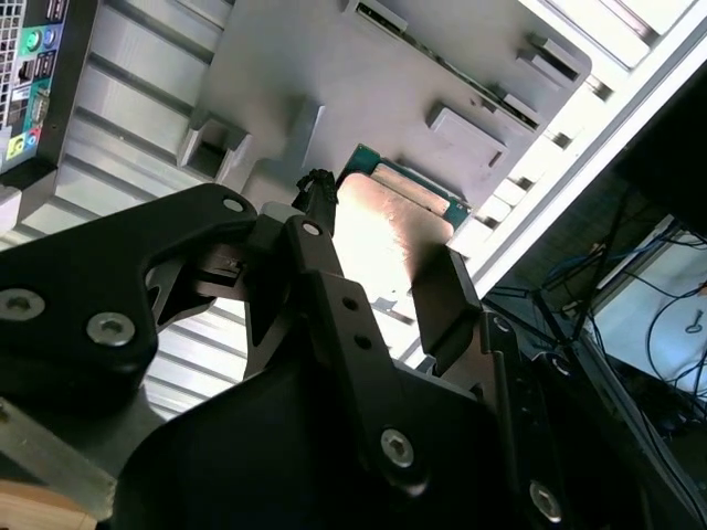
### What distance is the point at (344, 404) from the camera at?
0.069 m

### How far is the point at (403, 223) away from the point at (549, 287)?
1.301 m

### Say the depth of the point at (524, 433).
0.081 m

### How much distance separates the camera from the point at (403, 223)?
0.149 m

